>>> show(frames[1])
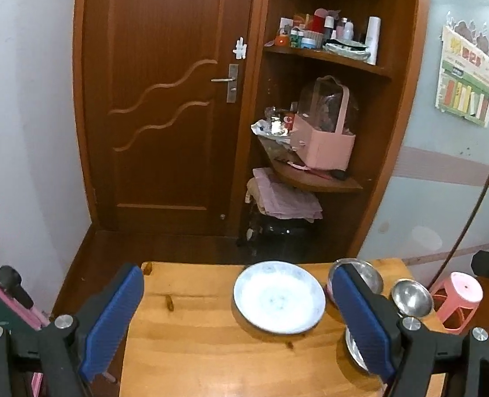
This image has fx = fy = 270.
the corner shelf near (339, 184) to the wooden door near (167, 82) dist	0.91 m
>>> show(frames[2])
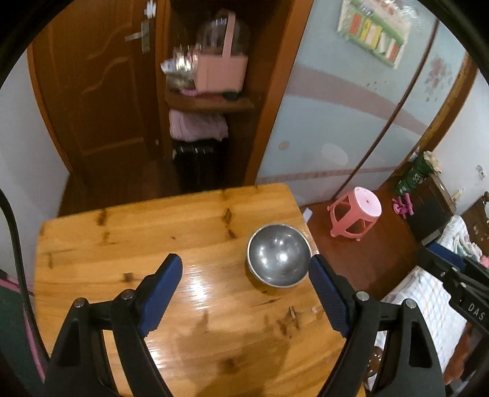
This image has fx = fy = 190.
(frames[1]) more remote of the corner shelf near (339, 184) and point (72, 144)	point (72, 144)
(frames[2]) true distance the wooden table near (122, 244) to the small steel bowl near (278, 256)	0.30 m
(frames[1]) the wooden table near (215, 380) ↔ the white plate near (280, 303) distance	0.20 m
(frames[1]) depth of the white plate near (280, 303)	0.50 m
